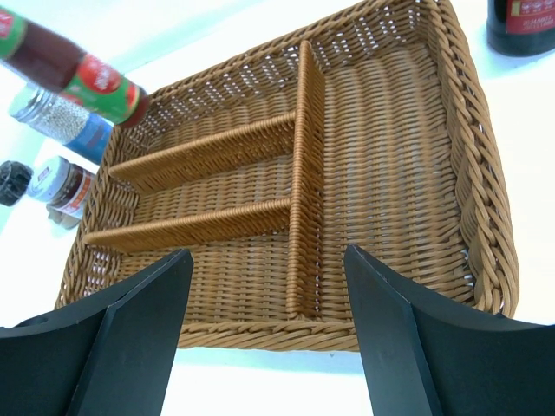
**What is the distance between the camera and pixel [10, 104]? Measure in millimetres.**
396 millimetres.

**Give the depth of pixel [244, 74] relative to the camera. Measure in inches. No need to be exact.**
15 inches.

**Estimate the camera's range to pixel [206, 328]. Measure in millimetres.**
242 millimetres.

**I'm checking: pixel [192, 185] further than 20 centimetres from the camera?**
Yes.

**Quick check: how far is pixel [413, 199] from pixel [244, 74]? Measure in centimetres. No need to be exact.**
23 centimetres.

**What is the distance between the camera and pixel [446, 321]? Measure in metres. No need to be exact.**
0.07 metres.

